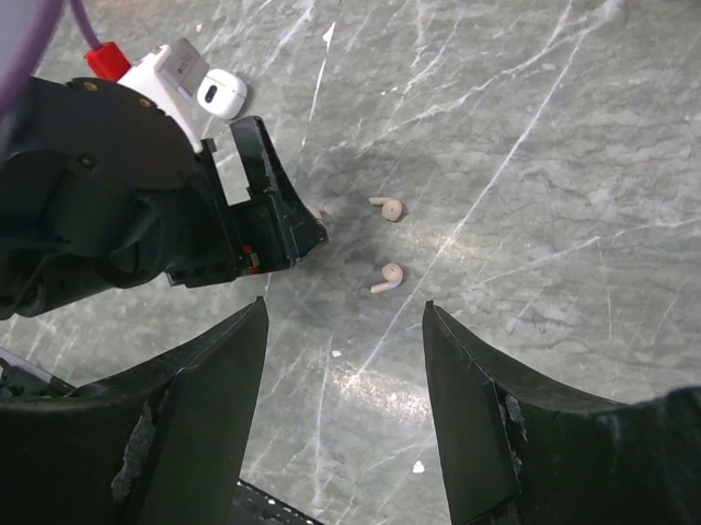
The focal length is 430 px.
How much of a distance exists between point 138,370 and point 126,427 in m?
0.030

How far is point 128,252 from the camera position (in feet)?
0.712

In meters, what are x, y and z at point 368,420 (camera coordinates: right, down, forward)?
(0.008, 0.127, 0.339)

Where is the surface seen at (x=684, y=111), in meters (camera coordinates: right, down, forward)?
(0.214, -0.098, 0.280)

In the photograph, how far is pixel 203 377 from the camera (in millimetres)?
89

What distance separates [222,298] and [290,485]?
179 millimetres

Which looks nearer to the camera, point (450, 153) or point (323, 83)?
point (450, 153)

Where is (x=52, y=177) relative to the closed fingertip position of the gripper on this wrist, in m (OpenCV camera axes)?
(-0.105, -0.048, 0.005)

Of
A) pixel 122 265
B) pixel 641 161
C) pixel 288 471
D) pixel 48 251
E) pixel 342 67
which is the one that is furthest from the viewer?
pixel 342 67

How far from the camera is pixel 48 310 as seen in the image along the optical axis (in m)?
0.203

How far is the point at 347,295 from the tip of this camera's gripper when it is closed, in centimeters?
21.3

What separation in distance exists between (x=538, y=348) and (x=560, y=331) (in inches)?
0.72

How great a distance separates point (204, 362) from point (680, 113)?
33.1cm

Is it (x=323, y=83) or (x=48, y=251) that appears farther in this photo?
(x=323, y=83)

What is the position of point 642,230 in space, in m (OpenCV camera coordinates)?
(0.186, -0.020, 0.280)

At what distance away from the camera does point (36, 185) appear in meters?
0.153

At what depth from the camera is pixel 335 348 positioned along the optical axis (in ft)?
1.180

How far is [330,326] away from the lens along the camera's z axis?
0.364 meters

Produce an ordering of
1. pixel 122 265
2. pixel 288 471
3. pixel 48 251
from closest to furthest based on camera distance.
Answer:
pixel 48 251, pixel 122 265, pixel 288 471

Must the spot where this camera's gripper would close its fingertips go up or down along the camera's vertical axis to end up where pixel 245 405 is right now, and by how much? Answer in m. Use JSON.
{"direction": "down", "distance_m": 0.022}

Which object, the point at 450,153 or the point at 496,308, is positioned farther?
the point at 450,153

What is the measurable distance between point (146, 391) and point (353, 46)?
38.9 centimetres

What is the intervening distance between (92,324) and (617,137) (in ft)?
1.788

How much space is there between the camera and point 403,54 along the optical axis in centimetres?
37.1

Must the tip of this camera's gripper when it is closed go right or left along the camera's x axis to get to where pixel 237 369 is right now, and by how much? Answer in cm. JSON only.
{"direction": "left", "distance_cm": 2.7}

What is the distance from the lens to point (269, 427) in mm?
375

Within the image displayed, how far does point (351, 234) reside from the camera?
1.207 feet
